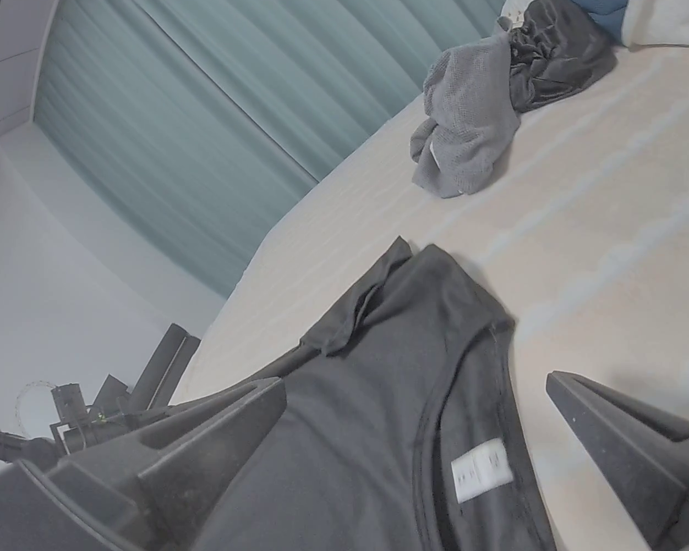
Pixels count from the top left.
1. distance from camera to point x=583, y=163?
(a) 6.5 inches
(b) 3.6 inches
a
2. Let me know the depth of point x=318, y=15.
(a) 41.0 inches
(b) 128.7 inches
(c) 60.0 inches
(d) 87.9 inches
a
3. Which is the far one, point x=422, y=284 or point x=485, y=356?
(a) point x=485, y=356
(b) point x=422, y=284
b
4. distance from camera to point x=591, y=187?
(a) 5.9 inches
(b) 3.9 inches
a
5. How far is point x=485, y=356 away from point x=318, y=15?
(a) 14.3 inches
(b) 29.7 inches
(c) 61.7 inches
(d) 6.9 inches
c
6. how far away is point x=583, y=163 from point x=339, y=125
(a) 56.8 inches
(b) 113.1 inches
a
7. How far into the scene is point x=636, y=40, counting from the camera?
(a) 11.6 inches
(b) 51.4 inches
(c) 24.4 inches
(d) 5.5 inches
d
